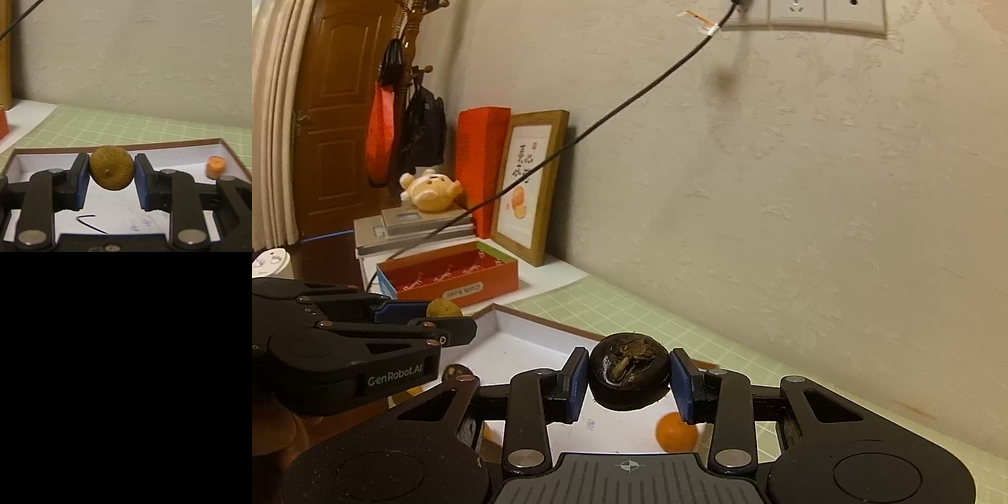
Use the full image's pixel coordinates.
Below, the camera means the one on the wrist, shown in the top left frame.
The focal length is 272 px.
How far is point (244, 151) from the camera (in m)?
0.440
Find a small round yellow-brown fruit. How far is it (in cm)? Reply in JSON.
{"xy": [111, 170], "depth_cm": 14.0}
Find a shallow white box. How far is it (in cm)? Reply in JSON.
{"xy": [46, 161], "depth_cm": 40.3}
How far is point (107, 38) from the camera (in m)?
0.592
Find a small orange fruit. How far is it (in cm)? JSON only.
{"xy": [215, 166], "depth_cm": 36.9}
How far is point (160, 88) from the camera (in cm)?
58.8
